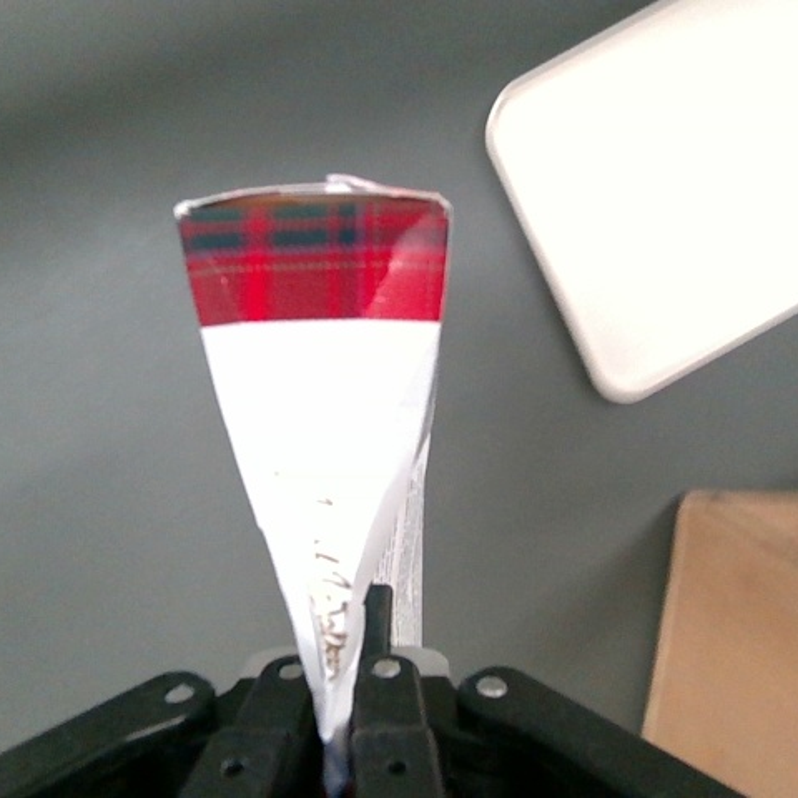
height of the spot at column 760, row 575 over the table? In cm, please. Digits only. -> 11.0
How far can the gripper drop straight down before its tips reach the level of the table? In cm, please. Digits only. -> 35.6
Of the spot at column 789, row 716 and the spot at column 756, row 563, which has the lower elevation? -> spot at column 756, row 563
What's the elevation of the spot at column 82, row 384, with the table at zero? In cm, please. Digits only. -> 0.0
